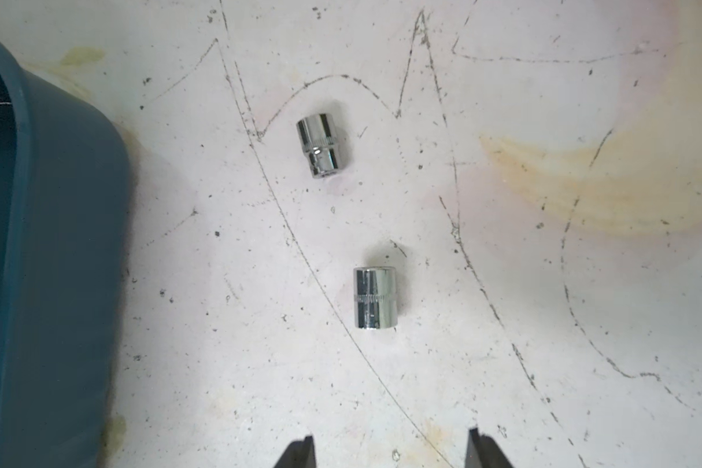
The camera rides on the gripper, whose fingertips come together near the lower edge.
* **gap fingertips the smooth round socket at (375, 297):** 8.4 centimeters
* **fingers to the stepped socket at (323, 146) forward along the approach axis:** 11.7 centimeters
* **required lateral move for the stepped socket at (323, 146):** Left
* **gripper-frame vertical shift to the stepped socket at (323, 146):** Up 4.3 centimeters
